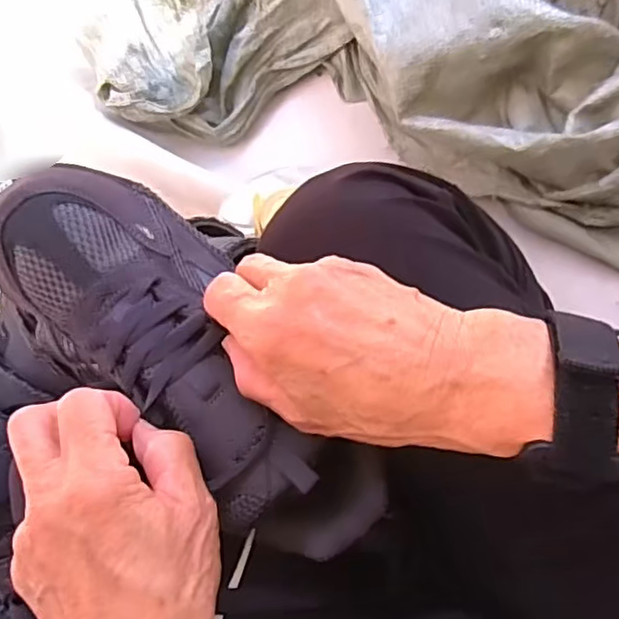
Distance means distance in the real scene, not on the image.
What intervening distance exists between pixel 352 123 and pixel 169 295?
542 millimetres

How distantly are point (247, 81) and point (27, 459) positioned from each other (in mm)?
626

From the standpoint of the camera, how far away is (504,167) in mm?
703

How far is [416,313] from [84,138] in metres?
0.755

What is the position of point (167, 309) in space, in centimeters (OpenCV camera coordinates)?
(-7.1, 0.0, 29.6)

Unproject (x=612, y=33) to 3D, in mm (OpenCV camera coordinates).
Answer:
(304, -281, 658)

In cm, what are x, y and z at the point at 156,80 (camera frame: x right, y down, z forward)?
(-18.9, -27.6, 73.8)

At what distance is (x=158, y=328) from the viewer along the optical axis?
0.291 metres

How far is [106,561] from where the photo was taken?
0.214m

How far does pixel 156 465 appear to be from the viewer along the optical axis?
0.253 metres

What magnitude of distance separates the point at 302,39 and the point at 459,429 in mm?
636

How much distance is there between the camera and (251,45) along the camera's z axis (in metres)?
0.742

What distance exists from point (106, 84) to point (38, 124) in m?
0.181

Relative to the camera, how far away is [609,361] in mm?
213

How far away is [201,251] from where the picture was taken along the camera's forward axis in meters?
0.346

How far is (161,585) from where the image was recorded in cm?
21.6

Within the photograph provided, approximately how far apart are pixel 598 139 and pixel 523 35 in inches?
4.95

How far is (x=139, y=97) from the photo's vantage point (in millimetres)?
721
